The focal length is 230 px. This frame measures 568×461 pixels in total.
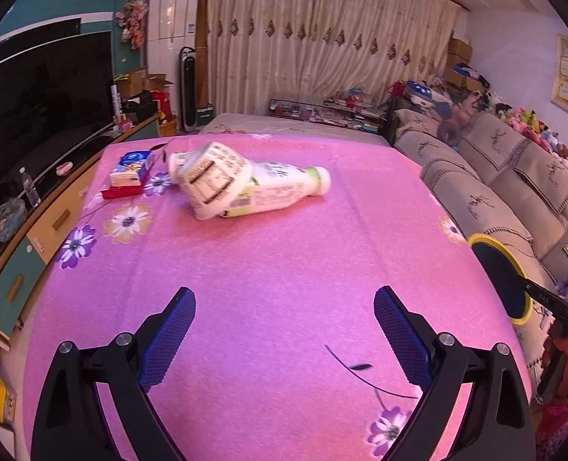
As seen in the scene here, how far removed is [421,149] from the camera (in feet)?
4.793

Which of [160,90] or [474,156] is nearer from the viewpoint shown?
[474,156]

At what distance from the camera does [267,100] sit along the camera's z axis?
2445 millimetres

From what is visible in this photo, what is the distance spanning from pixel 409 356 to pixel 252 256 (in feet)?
0.606

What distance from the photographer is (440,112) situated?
1.642m

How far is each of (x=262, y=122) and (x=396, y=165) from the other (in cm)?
194.9

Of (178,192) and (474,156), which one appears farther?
(474,156)

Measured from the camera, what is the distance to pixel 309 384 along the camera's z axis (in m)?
0.149

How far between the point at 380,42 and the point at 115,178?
282.3cm

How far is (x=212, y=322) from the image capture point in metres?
0.178

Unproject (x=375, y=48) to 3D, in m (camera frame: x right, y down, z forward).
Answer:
(1.016, -2.004, 1.851)

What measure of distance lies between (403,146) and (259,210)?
189.5 centimetres

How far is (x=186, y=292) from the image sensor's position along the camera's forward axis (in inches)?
3.85

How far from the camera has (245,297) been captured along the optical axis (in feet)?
0.656

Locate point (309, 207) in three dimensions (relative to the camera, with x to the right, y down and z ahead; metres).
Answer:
(0.033, -0.030, 0.300)

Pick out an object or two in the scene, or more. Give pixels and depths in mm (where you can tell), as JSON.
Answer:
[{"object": "red packet", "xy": [121, 193], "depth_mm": 274}, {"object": "TV cabinet", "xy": [37, 236]}, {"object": "water bottle", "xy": [30, 187]}, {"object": "bin", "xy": [478, 240], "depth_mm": 375}, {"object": "white plastic bottle", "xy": [280, 191], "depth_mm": 261}, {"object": "pink flowered tablecloth", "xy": [284, 251], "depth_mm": 244}]

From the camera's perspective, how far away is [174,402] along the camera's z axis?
123 millimetres

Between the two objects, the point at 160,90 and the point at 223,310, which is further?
the point at 160,90
